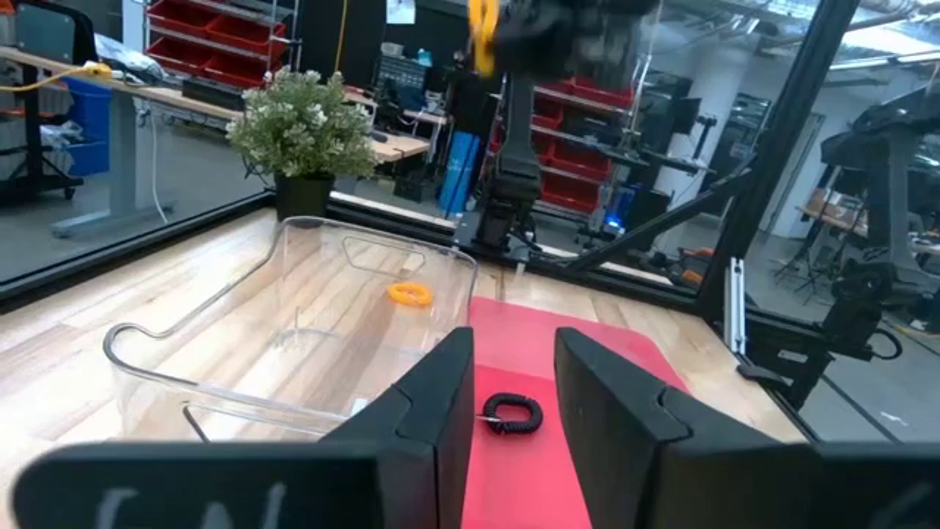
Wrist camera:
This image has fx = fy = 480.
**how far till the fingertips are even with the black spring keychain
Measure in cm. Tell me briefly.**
Looks like 25.8 centimeters.

